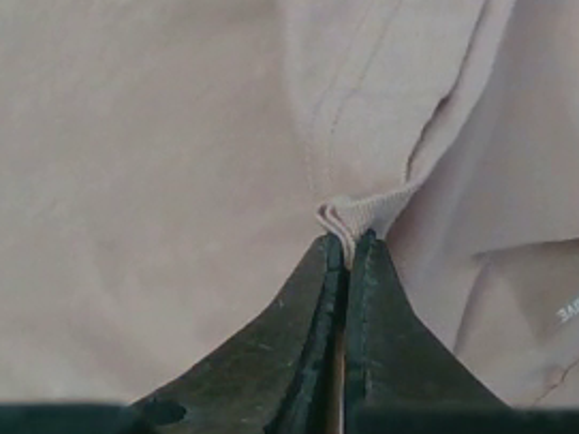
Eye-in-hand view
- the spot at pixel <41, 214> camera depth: 27.0 cm.
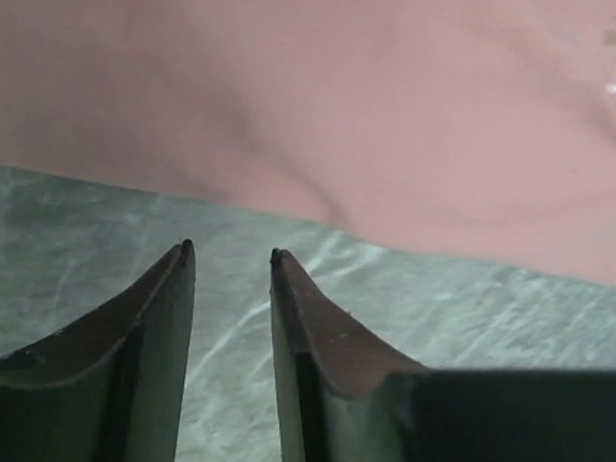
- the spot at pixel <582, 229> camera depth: 34.2 cm.
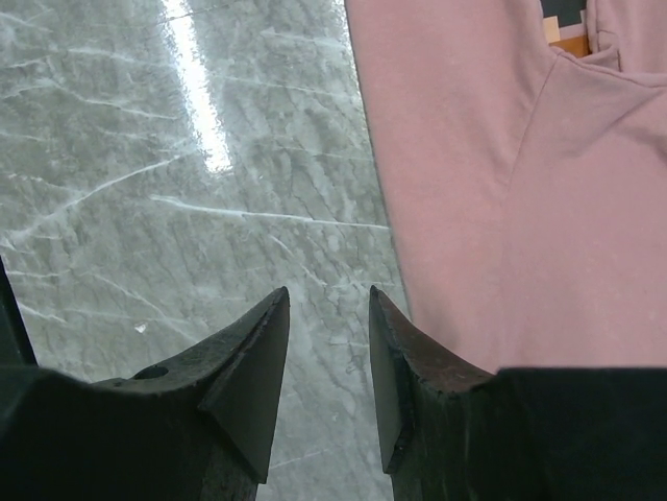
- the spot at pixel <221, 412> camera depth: 7.1 cm.
